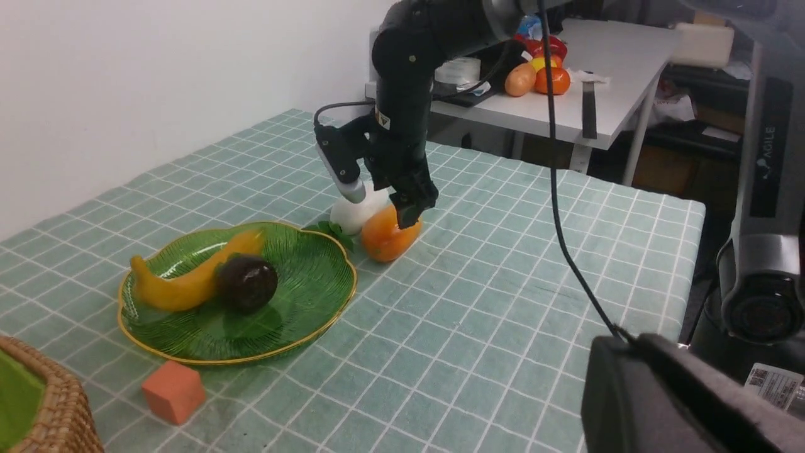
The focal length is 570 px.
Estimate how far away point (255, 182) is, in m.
0.902
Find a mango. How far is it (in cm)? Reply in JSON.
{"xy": [383, 236], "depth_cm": 69.7}
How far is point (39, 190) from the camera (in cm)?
75.7
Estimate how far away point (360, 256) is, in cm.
73.8
